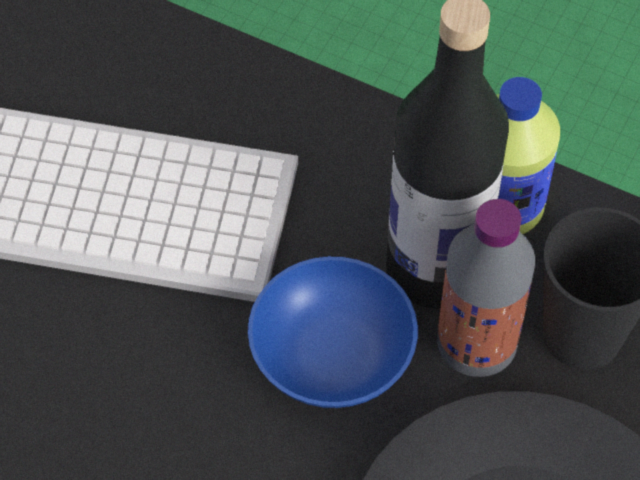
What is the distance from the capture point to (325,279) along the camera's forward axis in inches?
49.09

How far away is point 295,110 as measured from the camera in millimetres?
1353

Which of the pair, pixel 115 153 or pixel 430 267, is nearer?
pixel 430 267

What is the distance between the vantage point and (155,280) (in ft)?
4.132

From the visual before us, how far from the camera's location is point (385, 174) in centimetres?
132.0

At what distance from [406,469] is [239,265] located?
0.671 ft

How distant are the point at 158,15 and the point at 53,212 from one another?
219 mm

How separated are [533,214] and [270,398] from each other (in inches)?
9.74

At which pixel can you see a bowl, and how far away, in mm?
(332, 331), 1242 mm

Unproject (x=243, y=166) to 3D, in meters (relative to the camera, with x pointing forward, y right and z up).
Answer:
(1.304, -0.060, 0.057)

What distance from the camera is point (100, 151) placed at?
1.311m

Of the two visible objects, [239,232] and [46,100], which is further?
[46,100]

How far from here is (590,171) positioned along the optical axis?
2.156 metres

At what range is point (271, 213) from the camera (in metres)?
1.285

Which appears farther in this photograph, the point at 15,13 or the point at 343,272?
the point at 15,13

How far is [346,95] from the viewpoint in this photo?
1361 millimetres

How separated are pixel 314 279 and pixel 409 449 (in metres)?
0.152

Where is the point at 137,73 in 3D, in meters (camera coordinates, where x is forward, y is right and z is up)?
(1.372, -0.150, 0.137)
